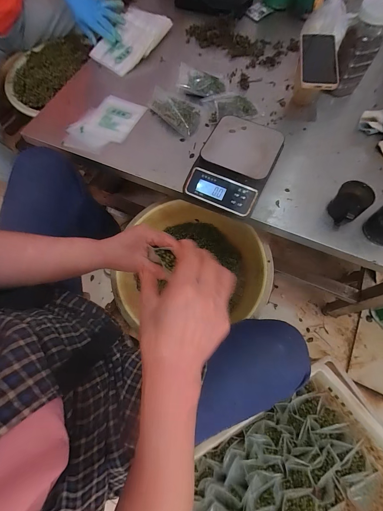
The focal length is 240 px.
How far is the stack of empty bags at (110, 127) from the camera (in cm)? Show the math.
Opposite edges: (63, 143), (146, 107)
Real span ~ 21.7 cm
Span in pixels = sqrt((146 - 63)**2 + (143 - 107)**2) = 90 px
Distance = focal length * real span / span in pixels = 240 * 21.7 / 90 = 57.9 cm
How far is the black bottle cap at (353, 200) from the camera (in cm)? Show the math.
Opposite edges: (331, 219), (369, 186)
Real span ~ 9.7 cm
Span in pixels = sqrt((369 - 331)**2 + (219 - 186)**2) = 50 px
Distance = focal length * real span / span in pixels = 240 * 9.7 / 50 = 46.6 cm
